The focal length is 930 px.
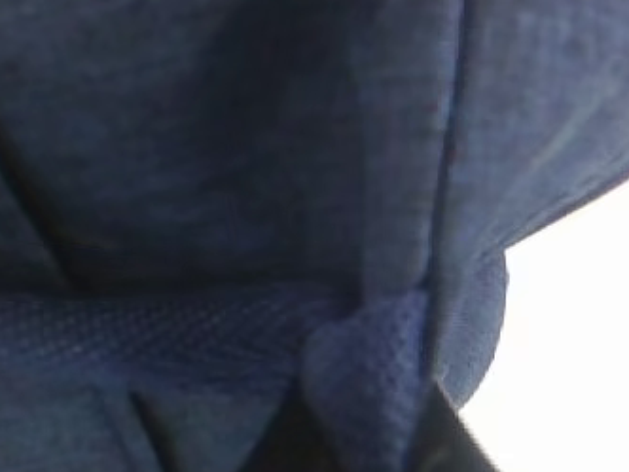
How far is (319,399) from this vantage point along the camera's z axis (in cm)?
10.2

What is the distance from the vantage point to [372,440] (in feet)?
0.30

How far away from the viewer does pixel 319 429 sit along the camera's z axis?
98mm

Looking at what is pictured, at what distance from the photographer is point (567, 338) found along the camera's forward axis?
1.200ft

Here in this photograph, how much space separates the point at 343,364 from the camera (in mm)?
98

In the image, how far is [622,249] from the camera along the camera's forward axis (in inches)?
14.74

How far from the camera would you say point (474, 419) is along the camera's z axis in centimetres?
35.2

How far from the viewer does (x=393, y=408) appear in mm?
95
